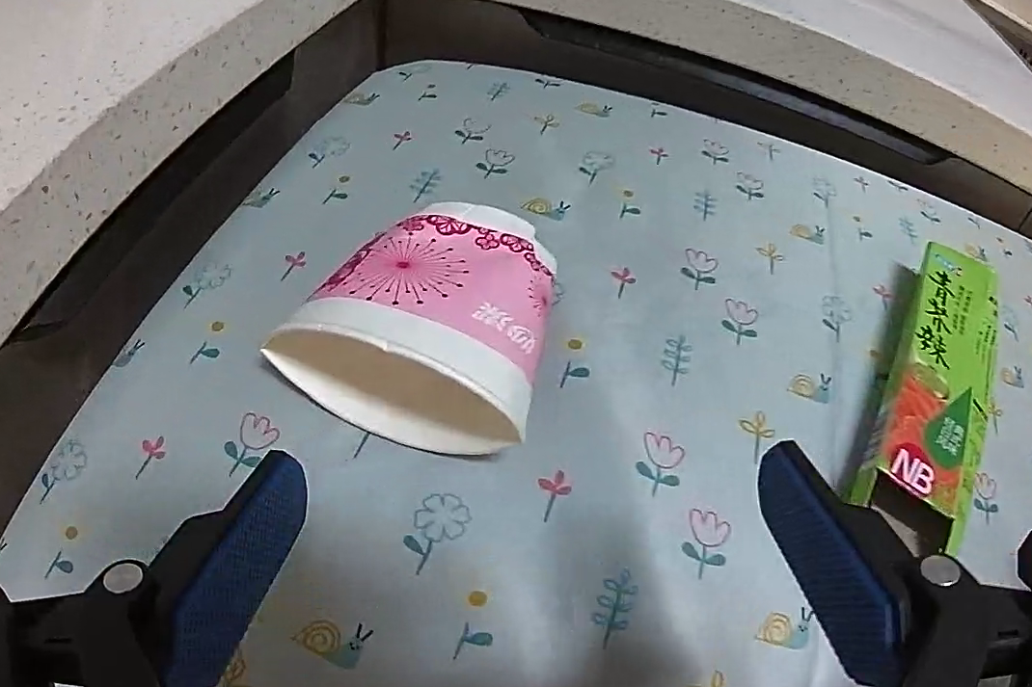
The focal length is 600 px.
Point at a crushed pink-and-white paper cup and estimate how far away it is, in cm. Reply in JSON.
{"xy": [420, 330], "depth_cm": 16.5}
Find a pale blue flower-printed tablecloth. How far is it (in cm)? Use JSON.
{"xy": [527, 620], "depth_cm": 14.8}
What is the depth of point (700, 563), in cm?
16.3
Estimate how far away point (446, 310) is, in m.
0.173
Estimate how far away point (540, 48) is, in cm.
35.8
